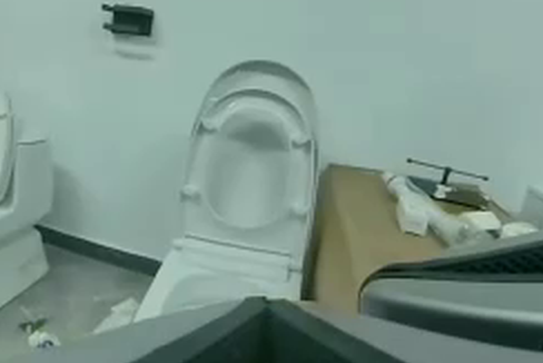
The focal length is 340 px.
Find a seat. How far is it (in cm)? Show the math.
Position in the image: (245, 157)
Edges: (182, 182), (312, 220)
Size in the image = sqrt((312 - 182)^2 + (220 - 182)^2) = 135 px
Actual size ≈ 37.5 cm
Depth = focal length * actual size / size in the image = 340 * 37.5 / 135 = 94.4 cm
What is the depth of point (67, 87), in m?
1.309
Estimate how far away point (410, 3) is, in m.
1.051
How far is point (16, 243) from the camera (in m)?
1.128
